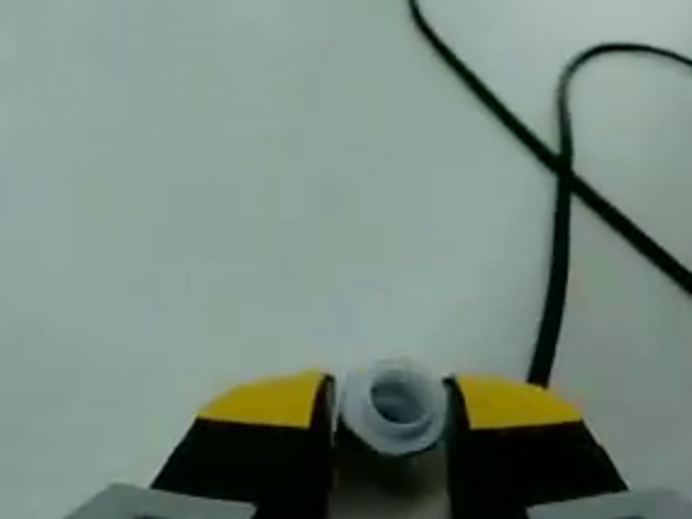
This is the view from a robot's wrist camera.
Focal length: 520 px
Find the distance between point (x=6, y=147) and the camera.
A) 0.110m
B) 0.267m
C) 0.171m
C) 0.171m
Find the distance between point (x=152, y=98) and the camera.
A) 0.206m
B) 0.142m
A) 0.206m
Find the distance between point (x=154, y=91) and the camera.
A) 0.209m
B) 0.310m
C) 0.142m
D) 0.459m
A) 0.209m
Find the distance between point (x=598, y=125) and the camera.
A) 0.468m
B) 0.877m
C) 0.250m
C) 0.250m
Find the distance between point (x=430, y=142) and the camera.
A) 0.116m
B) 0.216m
B) 0.216m
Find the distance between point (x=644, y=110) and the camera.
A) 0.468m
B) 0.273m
B) 0.273m
